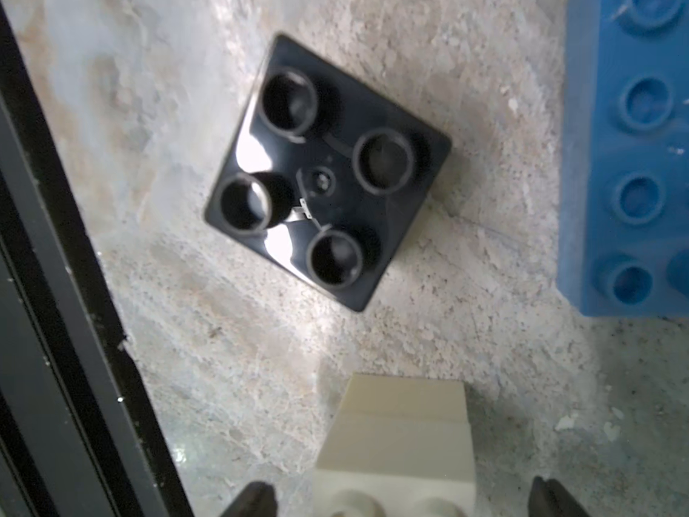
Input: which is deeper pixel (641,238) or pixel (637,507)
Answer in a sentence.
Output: It would be pixel (637,507).
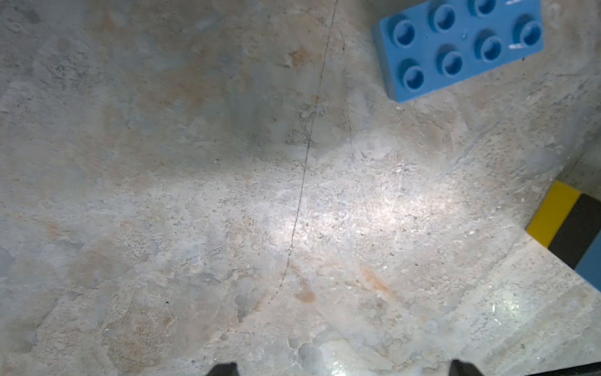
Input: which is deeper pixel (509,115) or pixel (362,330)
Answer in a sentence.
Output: It would be pixel (362,330).
